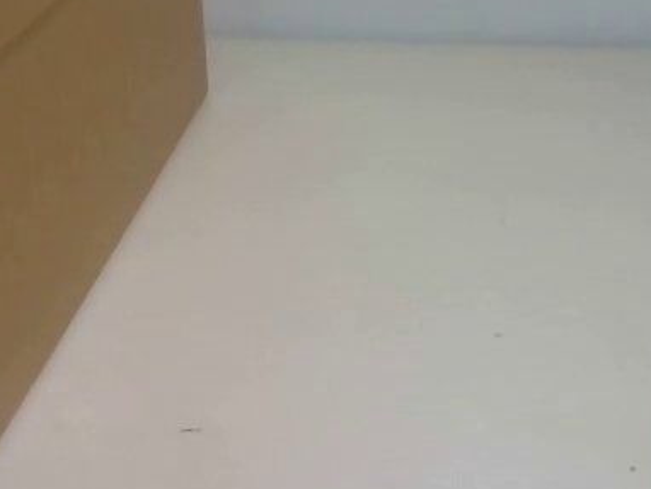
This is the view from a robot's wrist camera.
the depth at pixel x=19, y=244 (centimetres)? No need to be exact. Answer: 41 centimetres
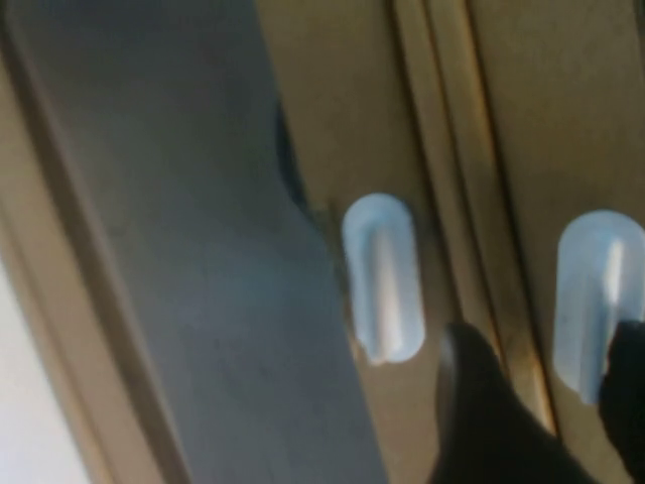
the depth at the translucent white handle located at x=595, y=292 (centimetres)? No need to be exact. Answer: 11 centimetres
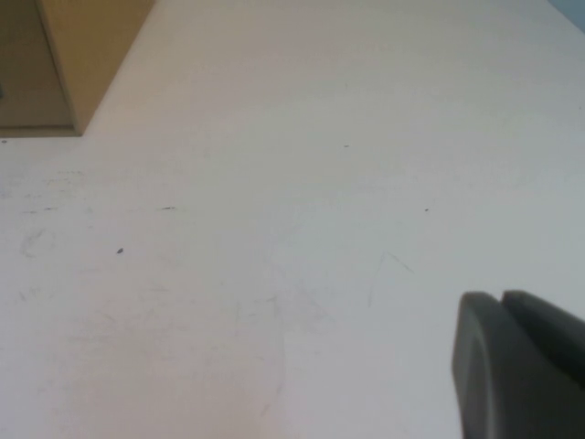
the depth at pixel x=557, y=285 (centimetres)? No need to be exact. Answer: 31 centimetres
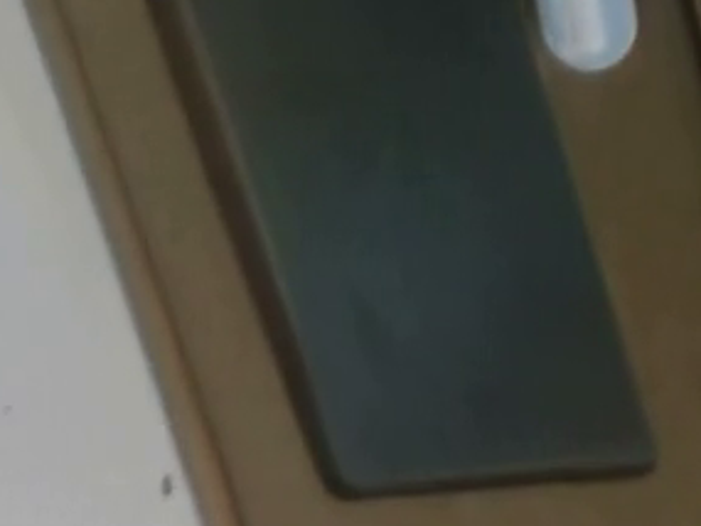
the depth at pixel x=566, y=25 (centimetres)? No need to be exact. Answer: 24 centimetres
